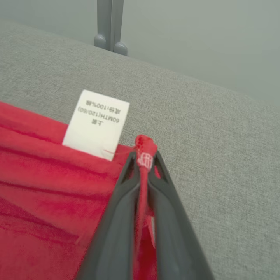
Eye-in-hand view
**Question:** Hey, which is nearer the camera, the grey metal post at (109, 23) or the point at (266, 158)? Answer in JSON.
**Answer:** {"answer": "point at (266, 158)"}

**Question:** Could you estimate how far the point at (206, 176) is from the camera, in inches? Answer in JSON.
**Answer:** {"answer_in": 7.2}

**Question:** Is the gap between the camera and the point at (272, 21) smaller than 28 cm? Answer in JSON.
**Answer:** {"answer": false}

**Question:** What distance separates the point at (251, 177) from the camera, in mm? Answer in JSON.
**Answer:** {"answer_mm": 193}

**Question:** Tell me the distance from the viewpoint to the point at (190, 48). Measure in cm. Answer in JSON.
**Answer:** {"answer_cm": 51.8}

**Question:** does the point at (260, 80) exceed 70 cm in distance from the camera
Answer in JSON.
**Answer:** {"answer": false}

